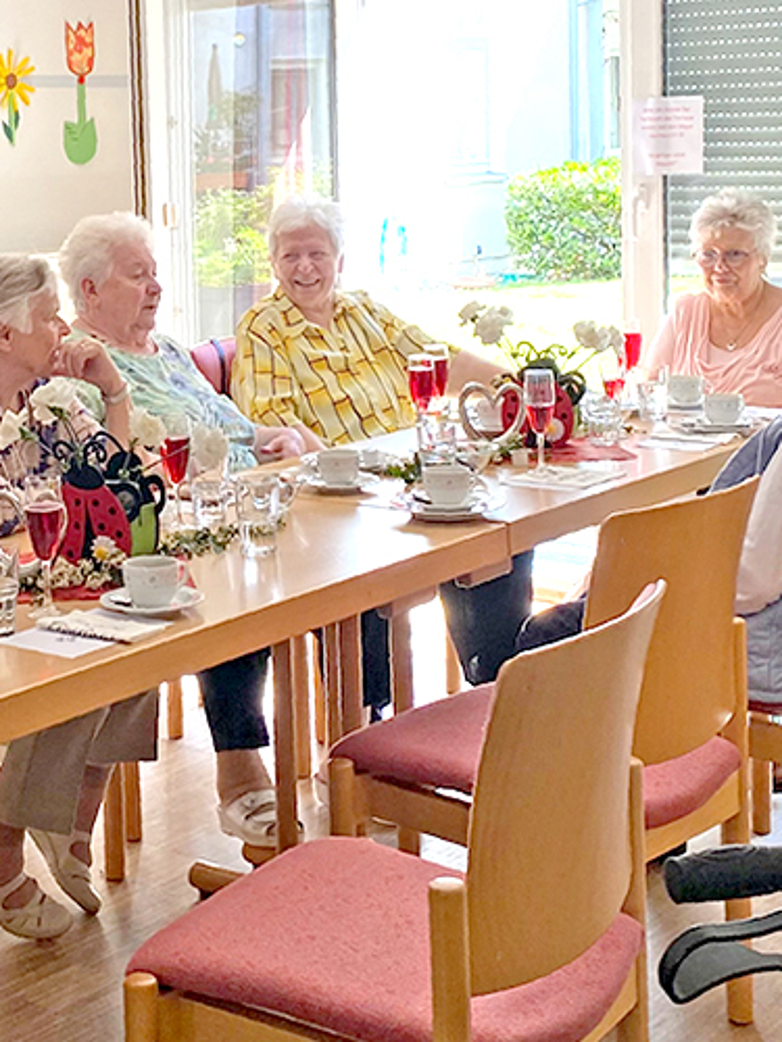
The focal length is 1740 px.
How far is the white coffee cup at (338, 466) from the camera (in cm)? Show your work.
Opposite edges: (316, 468), (360, 468)
Real size ≈ 7.7 cm
Size in the image = 360 − 316 = 44 px
Distance from the camera = focal length × real size / size in the image = 1740 × 7.7 / 44 = 304.5 cm
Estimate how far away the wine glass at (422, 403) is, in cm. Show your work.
Opposite edges: (419, 353), (428, 450)
Real size ≈ 17.9 cm
Size in the image = √((428 − 419)² + (450 − 353)²) = 97 px
Distance from the camera = focal length × real size / size in the image = 1740 × 17.9 / 97 = 321.1 cm
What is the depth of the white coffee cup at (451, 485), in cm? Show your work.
Opposite edges: (421, 485), (475, 485)
Real size ≈ 8.7 cm
Size in the image = 475 − 421 = 54 px
Distance from the camera = focal length × real size / size in the image = 1740 × 8.7 / 54 = 280.3 cm
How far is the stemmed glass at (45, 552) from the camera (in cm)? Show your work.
Opposite edges: (44, 479), (51, 616)
Real size ≈ 17.7 cm
Size in the image = √((51 − 44)² + (616 − 479)²) = 137 px
Distance from the camera = focal length × real size / size in the image = 1740 × 17.7 / 137 = 224.8 cm
